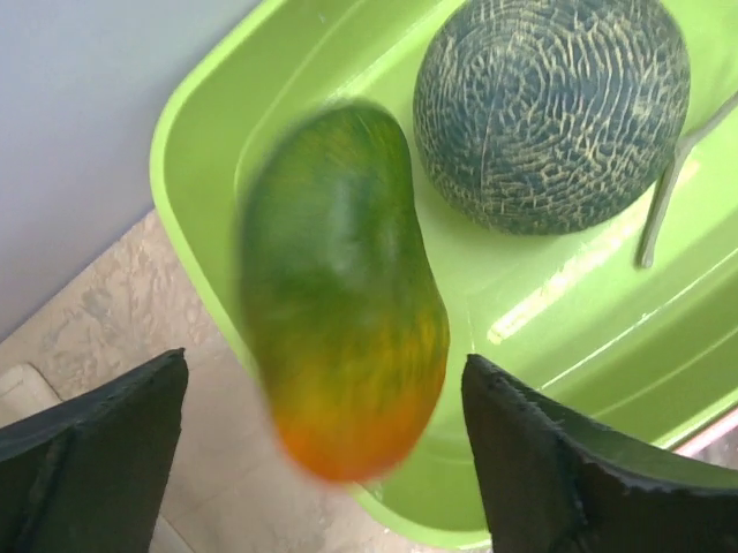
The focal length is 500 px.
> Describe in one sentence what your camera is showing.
Two dark gripper fingers are on either side of a green and orange mango-like fruit, above a light-green container holding a round dark-green melon-like object with pale lines and a stem.
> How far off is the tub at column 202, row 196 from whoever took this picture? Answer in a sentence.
Measured from the camera, the tub at column 202, row 196 is 274 millimeters away.
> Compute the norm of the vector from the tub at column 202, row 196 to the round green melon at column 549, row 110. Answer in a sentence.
The actual distance between the tub at column 202, row 196 and the round green melon at column 549, row 110 is close to 183 millimeters.
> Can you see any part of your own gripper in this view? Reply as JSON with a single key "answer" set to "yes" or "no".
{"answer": "yes"}
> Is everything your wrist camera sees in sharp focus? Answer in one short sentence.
No, the mango-like object between your gripper's fingers is blurred.
